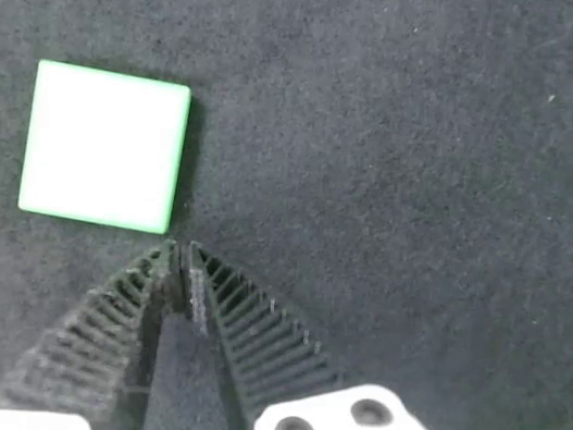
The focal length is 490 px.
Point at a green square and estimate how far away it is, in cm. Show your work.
Position in the image: (107, 132)
Edge pixels: (29, 134), (179, 160)
Size in the image = √((179 − 29)² + (160 − 134)²) = 152 px
Real size ≈ 3.6 cm
Distance from the camera = focal length × real size / size in the image = 490 × 3.6 / 152 = 11.6 cm
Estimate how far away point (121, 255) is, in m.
0.131
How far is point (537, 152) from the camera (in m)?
0.129
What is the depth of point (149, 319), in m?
0.103
